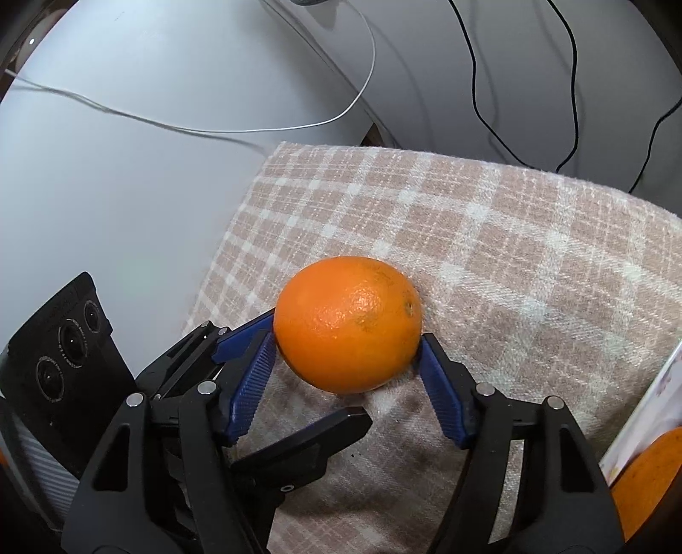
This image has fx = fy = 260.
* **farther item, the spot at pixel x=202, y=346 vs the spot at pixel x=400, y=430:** The spot at pixel x=202, y=346
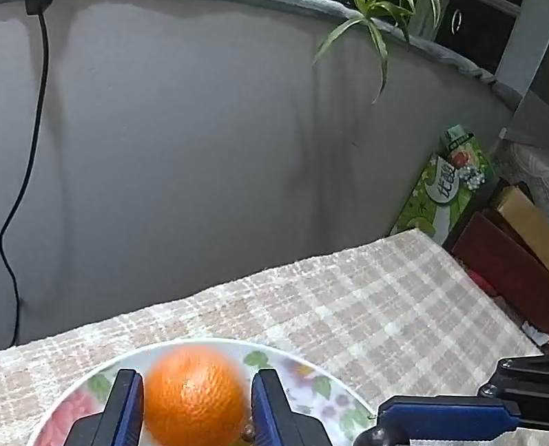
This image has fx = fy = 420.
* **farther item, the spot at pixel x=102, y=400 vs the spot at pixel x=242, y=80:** The spot at pixel x=242, y=80
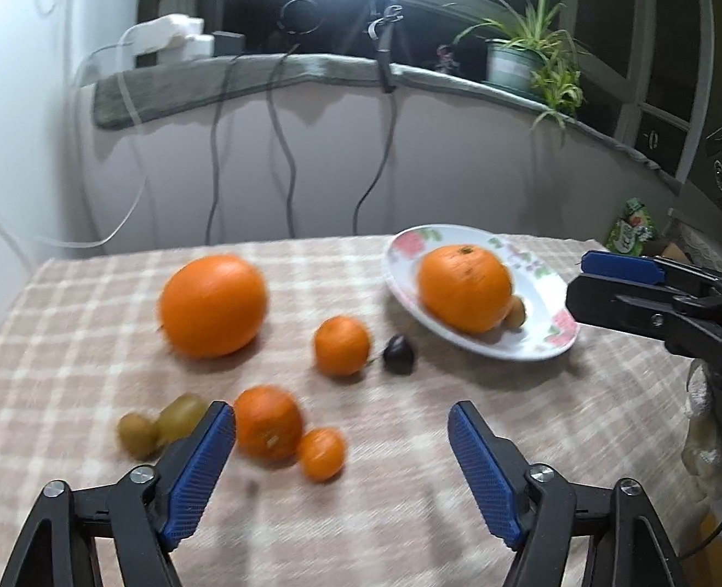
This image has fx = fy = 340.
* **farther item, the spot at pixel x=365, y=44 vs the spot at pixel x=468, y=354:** The spot at pixel x=365, y=44
